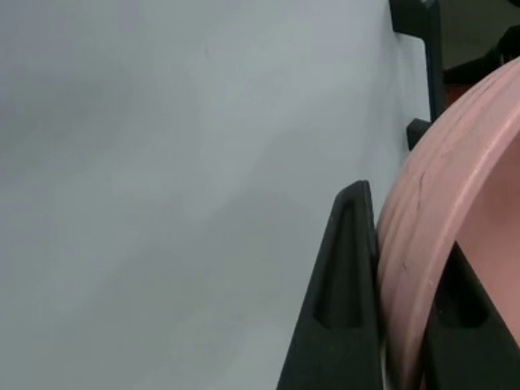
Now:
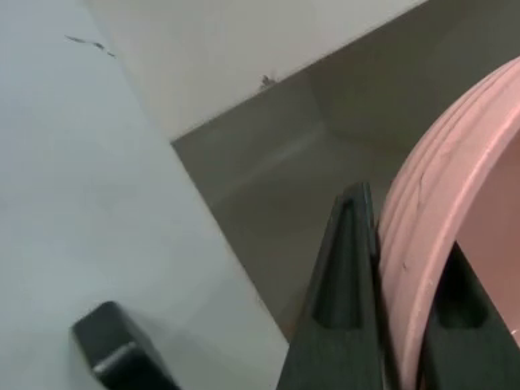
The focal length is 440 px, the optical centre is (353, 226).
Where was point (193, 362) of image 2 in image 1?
[412, 63]
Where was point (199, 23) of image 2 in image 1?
out of view
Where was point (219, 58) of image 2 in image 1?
out of view
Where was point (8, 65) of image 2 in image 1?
out of view
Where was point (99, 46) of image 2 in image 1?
out of view
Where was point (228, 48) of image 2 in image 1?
out of view
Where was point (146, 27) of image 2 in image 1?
out of view
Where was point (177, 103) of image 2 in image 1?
out of view
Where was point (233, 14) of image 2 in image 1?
out of view
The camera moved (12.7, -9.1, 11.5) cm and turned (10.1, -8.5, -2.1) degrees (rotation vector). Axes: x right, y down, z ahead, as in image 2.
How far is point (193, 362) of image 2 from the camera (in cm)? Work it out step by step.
Match in image 1: (412, 63)
Lens distortion: small
With the camera's turn undone = (412, 63) rotated by (-10.1, 8.5, 2.1) degrees = (480, 146)
Shift in x = 480 - 193 = 287 px
Pixels from centre = 480 - 353 = 127 px
Depth = (focal length · move right - pixels from centre · move ahead) / shift = (440 · 12.7 - 127 · 11.5) / 287 = (5588 - 1460.5) / 287 = 4127.5 / 287 = 14.4 cm
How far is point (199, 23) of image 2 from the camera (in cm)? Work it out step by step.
Match in image 1: out of view, so can't triangulate
Estimated depth ≈ 11.7 cm
